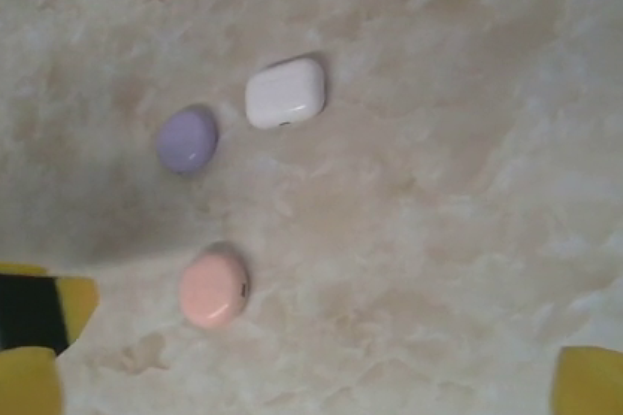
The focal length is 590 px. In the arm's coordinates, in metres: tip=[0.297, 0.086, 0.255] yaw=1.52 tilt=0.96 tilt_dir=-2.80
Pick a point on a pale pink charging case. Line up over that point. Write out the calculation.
Pale pink charging case: at (215, 285)
Where the gripper would land: (540, 392)
Gap right in the image ≈ -0.190 m
Gap up in the image ≈ 0.069 m
Image right, in the arm's axes = (cos(yaw), sin(yaw)) = (cos(1.52), sin(1.52)) = (0.051, 0.999)
Image up, in the arm's axes = (-sin(yaw), cos(yaw)) = (-0.999, 0.051)
Move = gap right × image right + gap up × image up = -0.190 × (0.051, 0.999) + 0.069 × (-0.999, 0.051) = (-0.079, -0.186) m
New position = tip + move = (0.297, 0.086) + (-0.079, -0.186) = (0.218, -0.100) m
Distance to move = √((-0.079)² + (-0.186)²) = 0.202 m
Lined up to begin with (within 0.02 m)? 0.202 ≥ 0.02, so no
